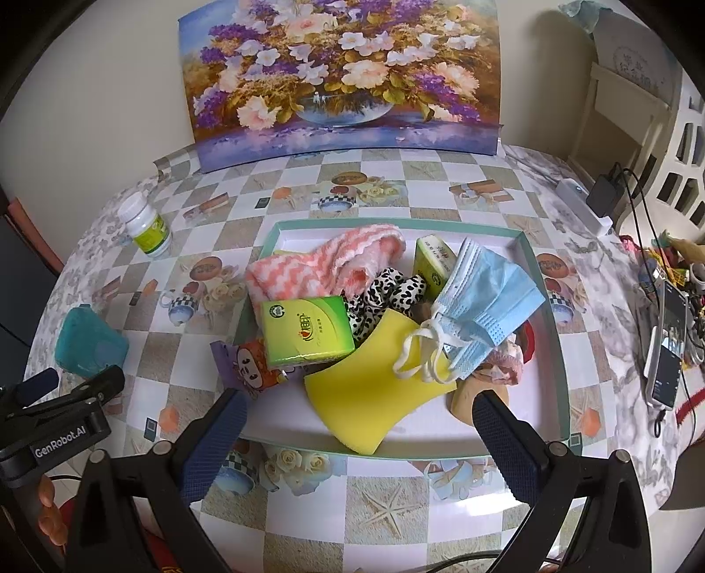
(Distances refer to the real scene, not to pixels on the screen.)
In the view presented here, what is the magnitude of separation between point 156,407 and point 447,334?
300 millimetres

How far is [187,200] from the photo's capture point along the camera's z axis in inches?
16.26

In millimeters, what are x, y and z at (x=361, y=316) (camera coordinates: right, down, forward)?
(3, 5, 226)

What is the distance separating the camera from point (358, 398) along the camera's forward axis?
0.593 feet

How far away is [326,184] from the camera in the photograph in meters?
0.376

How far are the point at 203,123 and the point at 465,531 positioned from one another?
717 mm

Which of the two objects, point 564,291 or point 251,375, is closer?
point 251,375

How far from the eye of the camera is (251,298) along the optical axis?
0.787 ft

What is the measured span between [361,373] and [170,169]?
0.677 m

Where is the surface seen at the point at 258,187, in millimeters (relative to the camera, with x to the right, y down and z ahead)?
(-162, -204, 394)

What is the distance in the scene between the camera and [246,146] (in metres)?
0.423

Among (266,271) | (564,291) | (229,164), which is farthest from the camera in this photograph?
(229,164)

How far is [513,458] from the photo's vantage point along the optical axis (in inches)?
2.62

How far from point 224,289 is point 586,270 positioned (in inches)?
18.52

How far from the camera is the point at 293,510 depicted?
17.6 cm

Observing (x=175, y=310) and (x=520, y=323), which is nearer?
(x=520, y=323)

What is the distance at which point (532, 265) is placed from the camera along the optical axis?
24.9 cm

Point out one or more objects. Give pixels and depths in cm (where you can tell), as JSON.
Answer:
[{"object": "phone", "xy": [666, 348]}, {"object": "pink-and-white towel", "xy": [326, 265]}, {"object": "teal-rimmed white tray", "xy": [543, 374], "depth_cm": 21.0}, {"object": "green tissue pack", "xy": [306, 331], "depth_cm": 18.8}, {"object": "blue face mask", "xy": [485, 300], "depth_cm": 16.5}, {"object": "yellow sponge", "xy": [375, 388], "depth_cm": 18.0}]
